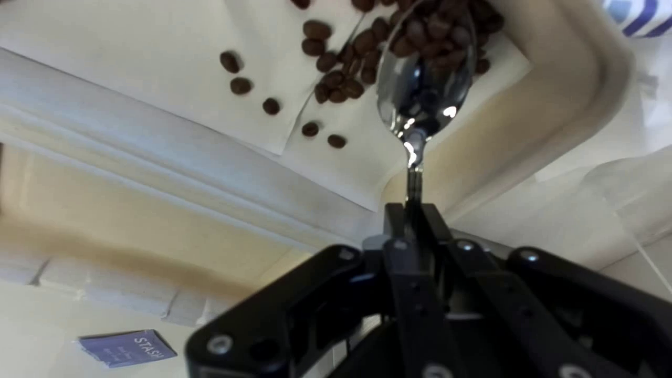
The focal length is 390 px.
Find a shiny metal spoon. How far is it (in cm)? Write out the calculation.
Pixel: (423, 91)
Endpoints: (377, 84), (454, 116)
Apparent size = √((454 − 377)² + (116 − 84)²) = 83 px
Real size ≈ 3.3 cm
Distance = focal length × real size / apparent size = 390 × 3.3 / 83 = 15.5 cm
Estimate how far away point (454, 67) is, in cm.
14.4
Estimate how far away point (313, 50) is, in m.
0.176
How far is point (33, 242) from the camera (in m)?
0.276
